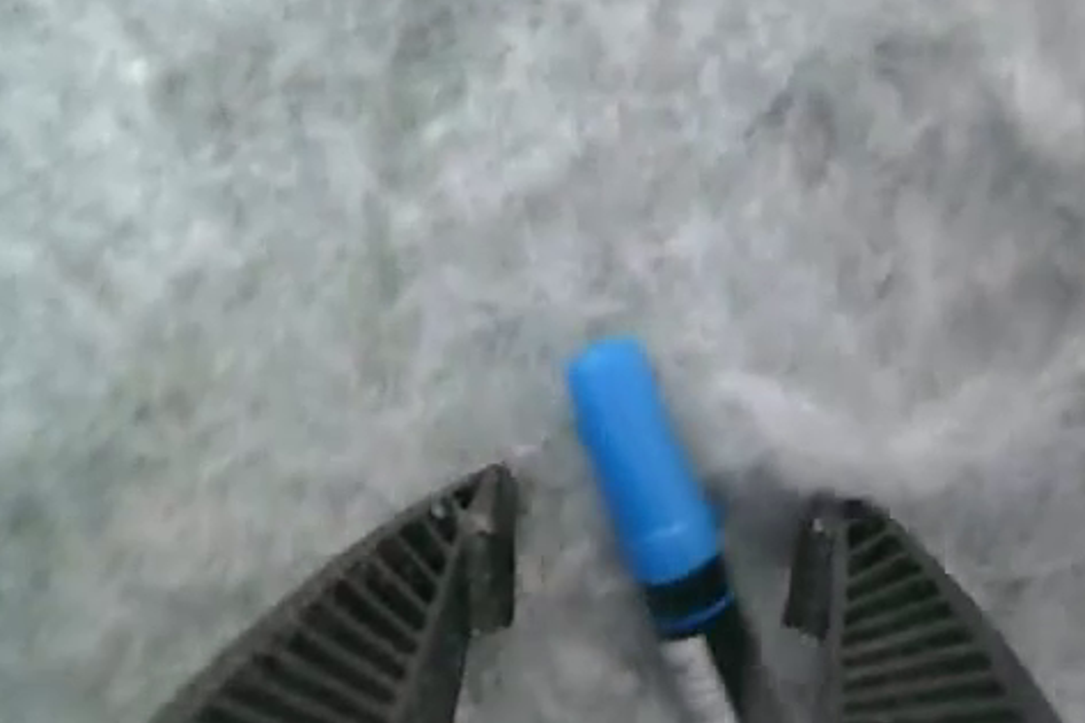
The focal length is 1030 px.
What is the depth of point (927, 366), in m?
0.130
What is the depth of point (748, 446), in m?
0.130
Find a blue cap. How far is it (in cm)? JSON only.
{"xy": [661, 517], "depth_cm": 12.4}
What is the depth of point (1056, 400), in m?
0.130
